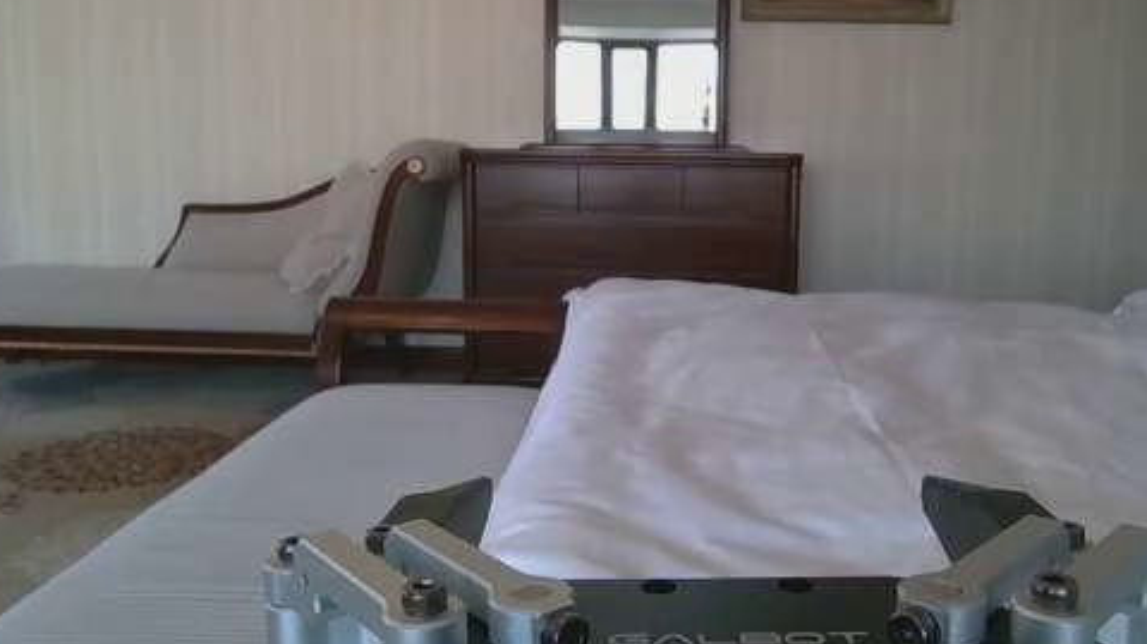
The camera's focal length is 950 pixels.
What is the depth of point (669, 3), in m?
3.573
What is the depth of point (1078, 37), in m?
3.607
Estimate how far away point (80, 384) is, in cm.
337.1
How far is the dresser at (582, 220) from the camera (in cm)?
324.4
